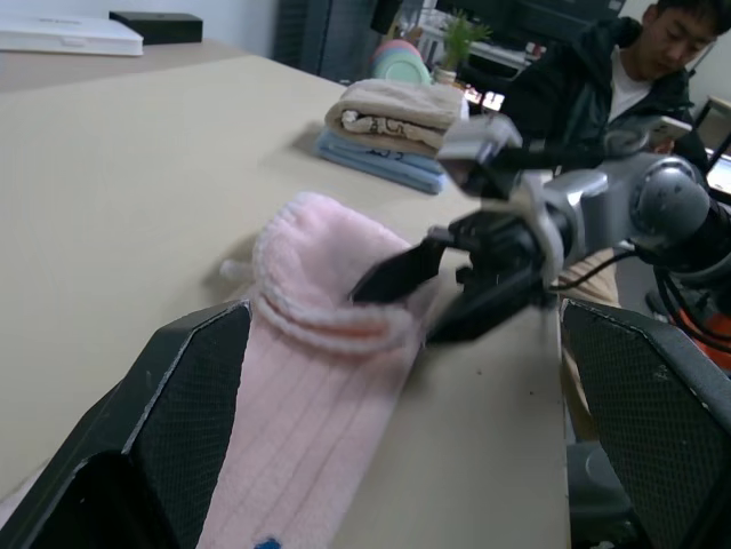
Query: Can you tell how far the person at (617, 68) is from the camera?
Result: Maybe 118.5 cm.
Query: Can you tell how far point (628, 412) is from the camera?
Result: Maybe 7.7 cm.
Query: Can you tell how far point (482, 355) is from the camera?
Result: Maybe 31.6 cm.
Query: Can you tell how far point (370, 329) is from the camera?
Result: Maybe 27.7 cm.
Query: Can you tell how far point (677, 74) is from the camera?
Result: Maybe 114.0 cm.
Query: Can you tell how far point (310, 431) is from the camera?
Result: Maybe 22.9 cm.
